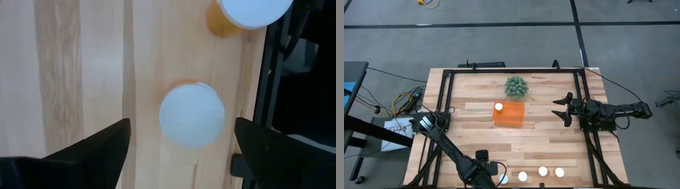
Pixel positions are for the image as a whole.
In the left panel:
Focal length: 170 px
Need the vertical delta between the gripper's pointing axis and the white-capped pill bottle at (191, 114) in tool coordinates. Answer in mm.
6 mm up
Sideways distance, fingertips to the white-capped pill bottle at (191, 114), in mm?
5 mm to the right
What distance along the pointing axis separates the jaws from the white-capped pill bottle at (191, 114), in mm?
about 5 mm
